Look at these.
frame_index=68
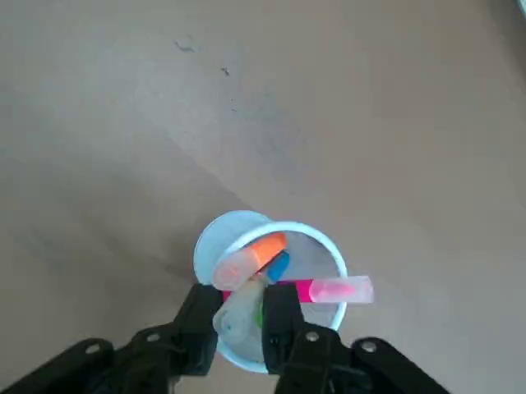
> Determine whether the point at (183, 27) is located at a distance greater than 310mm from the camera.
No
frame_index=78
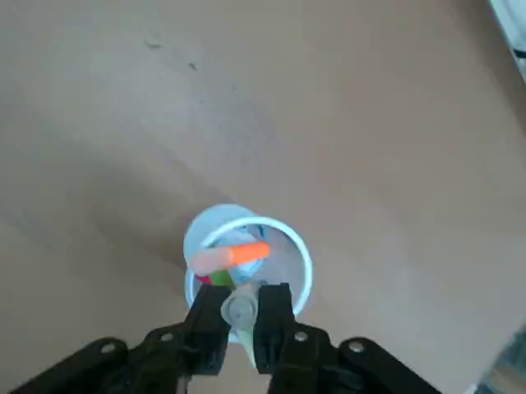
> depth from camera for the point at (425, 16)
342mm
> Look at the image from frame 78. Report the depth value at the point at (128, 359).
92mm
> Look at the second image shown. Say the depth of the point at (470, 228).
405mm
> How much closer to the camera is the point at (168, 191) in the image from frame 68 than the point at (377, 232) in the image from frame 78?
114mm
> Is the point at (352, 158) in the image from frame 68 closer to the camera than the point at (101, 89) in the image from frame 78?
No
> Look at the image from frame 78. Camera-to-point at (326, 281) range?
348mm
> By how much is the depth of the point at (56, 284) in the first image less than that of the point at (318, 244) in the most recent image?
112mm
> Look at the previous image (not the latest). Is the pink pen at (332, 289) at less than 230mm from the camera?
Yes
